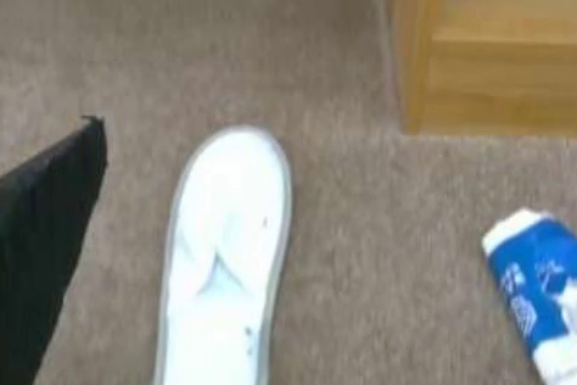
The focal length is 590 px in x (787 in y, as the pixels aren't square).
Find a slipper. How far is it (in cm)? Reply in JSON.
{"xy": [223, 291], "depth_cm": 47.0}
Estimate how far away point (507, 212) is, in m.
0.548
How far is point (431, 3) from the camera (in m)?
0.543
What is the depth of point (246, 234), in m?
0.506
